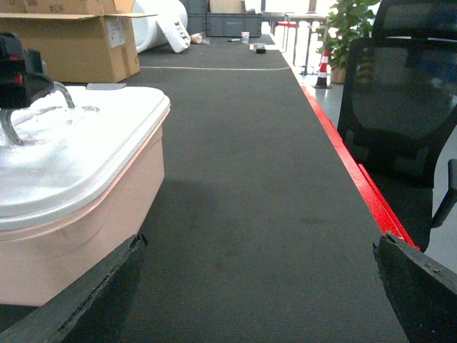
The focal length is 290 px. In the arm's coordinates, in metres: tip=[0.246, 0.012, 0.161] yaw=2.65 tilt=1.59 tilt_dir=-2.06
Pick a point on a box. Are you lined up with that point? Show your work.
Box: at (78, 214)
Going straight down, the gripper lands: below the picture
Error right in the picture ≈ -0.134 m
Error up in the picture ≈ 0.108 m
Picture right, in the arm's axes = (cos(yaw), sin(yaw)) = (cos(2.65), sin(2.65)) = (-0.882, 0.472)
Picture up, in the arm's axes = (-sin(yaw), cos(yaw)) = (-0.472, -0.882)
Move = error right × picture right + error up × picture up = -0.134 × (-0.882, 0.472) + 0.108 × (-0.472, -0.882) = (0.067, -0.159) m
New position = tip + move = (0.246, 0.012) + (0.067, -0.159) = (0.313, -0.147) m
Length of the move = √(0.067² + (-0.159)²) = 0.173 m
Lined up (within 0.02 m)? 0.173 ≥ 0.02, so no
